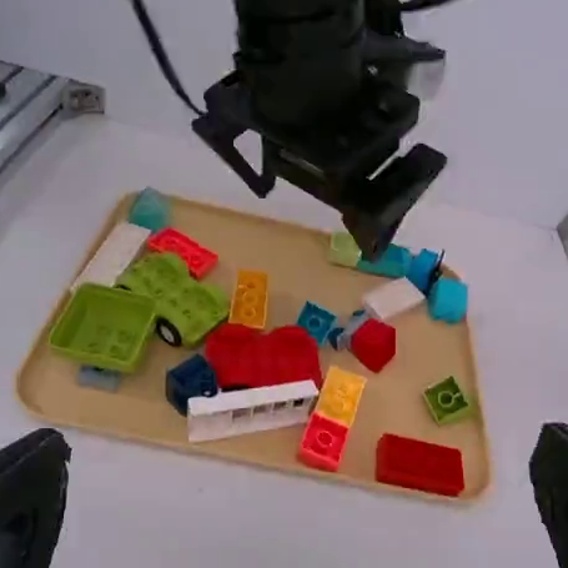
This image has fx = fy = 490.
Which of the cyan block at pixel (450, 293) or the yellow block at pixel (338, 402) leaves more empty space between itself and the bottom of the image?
The cyan block.
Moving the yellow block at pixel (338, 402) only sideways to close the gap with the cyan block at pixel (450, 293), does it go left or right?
Right.
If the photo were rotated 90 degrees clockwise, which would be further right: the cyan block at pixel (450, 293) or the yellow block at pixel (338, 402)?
The cyan block.
